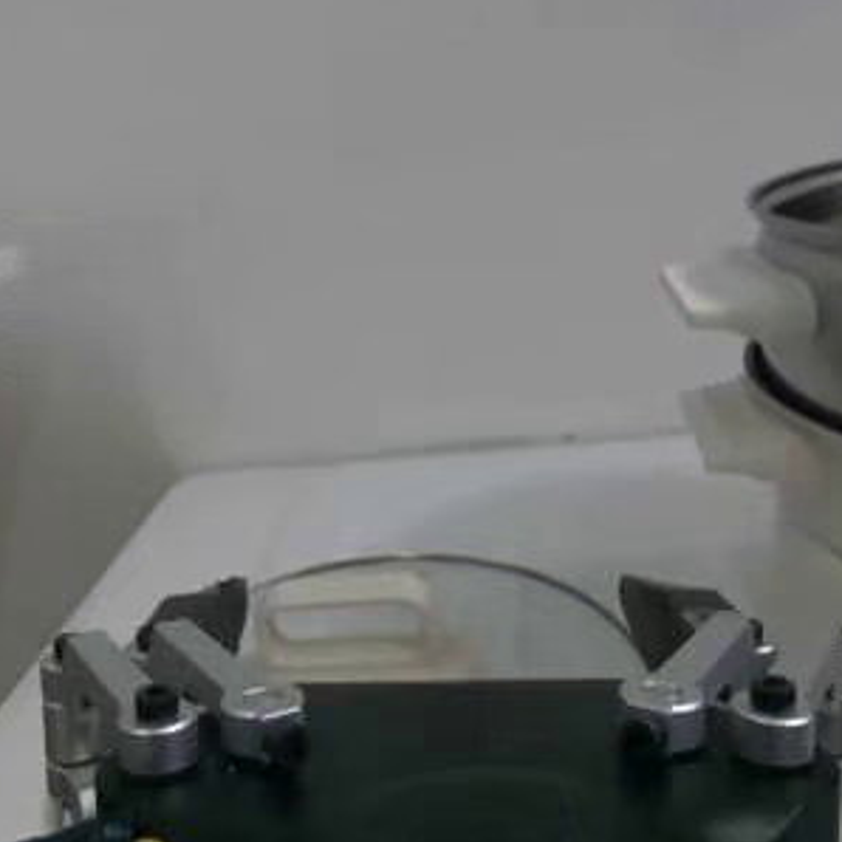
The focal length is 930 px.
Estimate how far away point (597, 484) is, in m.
0.660
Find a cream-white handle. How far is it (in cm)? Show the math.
Pixel: (733, 292)
Edge pixels: (673, 295), (812, 295)
Apparent span = 812 − 673 = 139 px
True span ≈ 5.1 cm
Depth = focal length × true span / apparent span = 930 × 5.1 / 139 = 34.1 cm
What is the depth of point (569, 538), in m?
0.589
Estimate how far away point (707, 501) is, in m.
0.611
